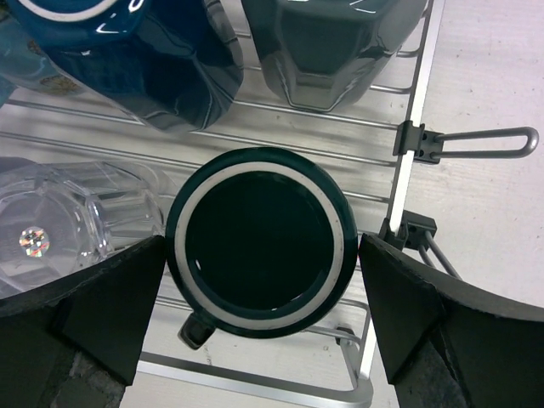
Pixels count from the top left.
Which of these two is closer to the gripper's fingertips: the dark green mug at [259, 242] or the grey-green mug at [331, 43]? -> The dark green mug
Will moving the gripper forward by 0.02 m overshoot the blue mug at [128, 51] at the fingertips? -> No
Someone wants to drag the blue mug at [128, 51] to the dark green mug at [259, 242]. Do they drag it right or left in the picture? -> Right
The faceted tumbler stays put; if you carried the dark green mug at [259, 242] there, would you move it right or left across the image? -> Left
With respect to the faceted tumbler, does the blue mug at [128, 51] appear down or up in the frame? -> Up
